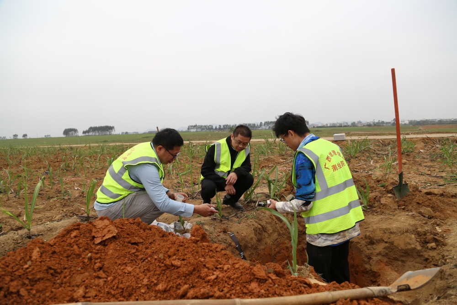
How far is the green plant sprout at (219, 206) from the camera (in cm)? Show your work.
Edge pixels: (218, 193), (220, 220)
Physical span ~ 32.1 cm
Apparent span = sqrt((220 - 218)**2 + (220 - 193)**2) = 27 px
Focal length ~ 260 px
Distance from the camera = focal length * physical span / apparent span = 260 * 32.1 / 27 = 309.1 cm
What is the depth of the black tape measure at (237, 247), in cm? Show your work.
Edge pixels: (230, 231), (245, 260)
Physical span ~ 33.3 cm
Apparent span = sqrt((245 - 230)**2 + (260 - 231)**2) = 33 px
Distance from the camera = focal length * physical span / apparent span = 260 * 33.3 / 33 = 262.4 cm
